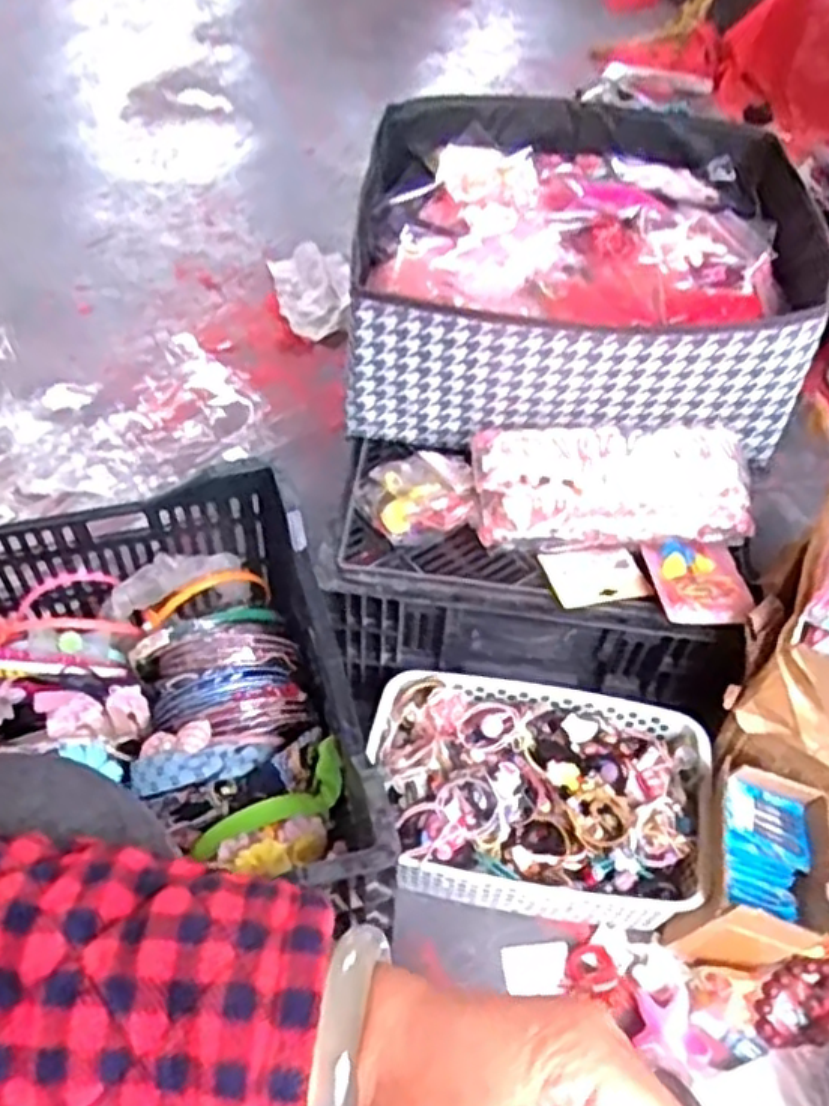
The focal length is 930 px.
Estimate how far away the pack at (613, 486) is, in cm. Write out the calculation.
Opposite edges: (475, 489), (749, 484)
Actual span ≈ 23.8 cm
Apparent span = √((749 − 475)² + (489 − 484)²) = 274 px
Distance from the camera = focal length × actual span ÷ apparent span = 930 × 23.8 ÷ 274 = 80.8 cm
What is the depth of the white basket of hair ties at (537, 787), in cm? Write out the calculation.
Opposite edges: (365, 750), (708, 796)
Actual span ≈ 30.5 cm
Apparent span = √((708 − 365)² + (796 − 750)²) = 346 px
Distance from the camera = focal length × actual span ÷ apparent span = 930 × 30.5 ÷ 346 = 82.0 cm
